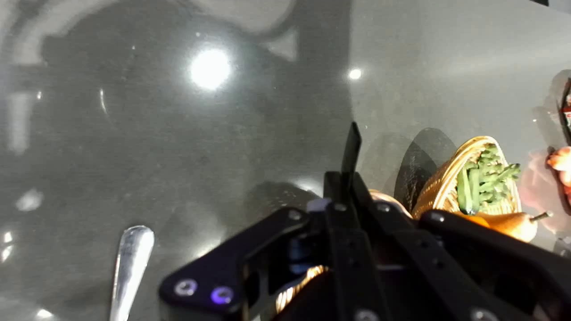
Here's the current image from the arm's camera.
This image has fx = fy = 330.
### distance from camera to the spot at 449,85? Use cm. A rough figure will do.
43 centimetres

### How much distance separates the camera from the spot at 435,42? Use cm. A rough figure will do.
41 centimetres

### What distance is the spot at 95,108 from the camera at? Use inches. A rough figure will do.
8 inches

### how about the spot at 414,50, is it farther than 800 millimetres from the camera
no

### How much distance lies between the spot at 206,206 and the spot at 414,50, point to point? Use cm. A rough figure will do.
31 centimetres

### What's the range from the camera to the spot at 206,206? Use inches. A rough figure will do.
10 inches

